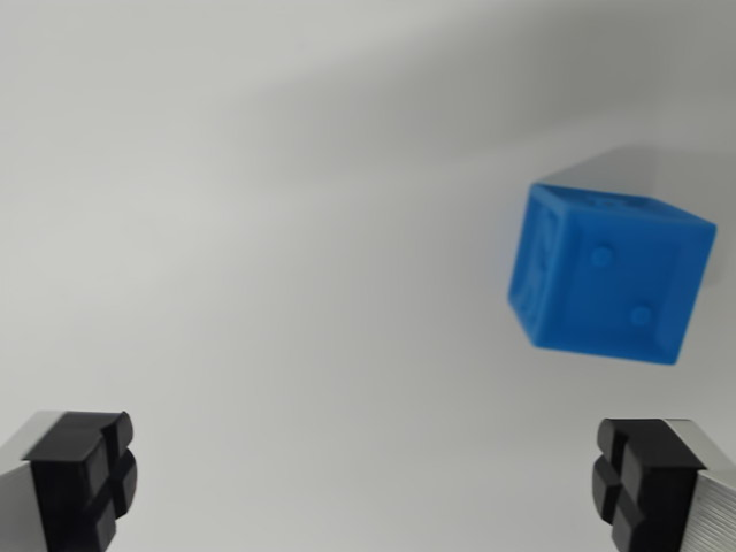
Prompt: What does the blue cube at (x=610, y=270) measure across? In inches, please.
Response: Close to 2.7 in.

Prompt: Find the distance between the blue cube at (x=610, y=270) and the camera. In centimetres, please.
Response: Estimated at 20.9 cm.

